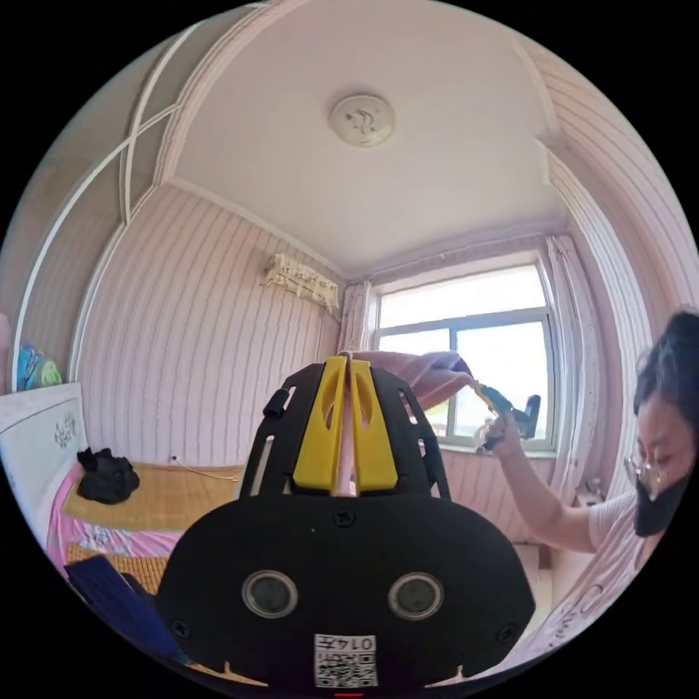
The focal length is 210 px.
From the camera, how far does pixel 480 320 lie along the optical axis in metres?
2.25

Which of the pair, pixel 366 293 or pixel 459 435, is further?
pixel 366 293

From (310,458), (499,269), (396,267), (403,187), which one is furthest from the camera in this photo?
(396,267)

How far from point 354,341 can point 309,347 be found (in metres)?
0.63

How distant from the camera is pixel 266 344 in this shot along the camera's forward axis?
2.14 m

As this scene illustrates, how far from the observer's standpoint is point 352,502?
0.164 ft

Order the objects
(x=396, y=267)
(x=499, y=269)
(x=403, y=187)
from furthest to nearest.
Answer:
(x=396, y=267)
(x=499, y=269)
(x=403, y=187)

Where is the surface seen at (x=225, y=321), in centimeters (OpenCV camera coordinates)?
(-129.8, -34.0, 181.2)

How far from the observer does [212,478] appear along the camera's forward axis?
4.459 feet

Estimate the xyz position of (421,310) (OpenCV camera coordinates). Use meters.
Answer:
(0.960, -0.637, 2.789)

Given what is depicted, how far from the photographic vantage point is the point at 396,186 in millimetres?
1586

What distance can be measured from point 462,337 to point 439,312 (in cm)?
48.2

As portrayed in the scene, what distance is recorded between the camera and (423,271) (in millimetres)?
2507

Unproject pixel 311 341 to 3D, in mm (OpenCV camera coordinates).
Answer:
(-552, -172, 2582)

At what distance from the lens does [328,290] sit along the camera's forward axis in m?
2.64

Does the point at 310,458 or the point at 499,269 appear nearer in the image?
the point at 310,458

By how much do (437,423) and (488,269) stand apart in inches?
80.34

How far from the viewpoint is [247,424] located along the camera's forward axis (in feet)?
6.16

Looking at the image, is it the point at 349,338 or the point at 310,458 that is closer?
the point at 310,458

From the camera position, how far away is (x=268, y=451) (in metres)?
0.07

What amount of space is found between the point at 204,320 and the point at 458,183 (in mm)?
2795

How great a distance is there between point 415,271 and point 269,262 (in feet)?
6.21

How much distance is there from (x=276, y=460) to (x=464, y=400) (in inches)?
91.09
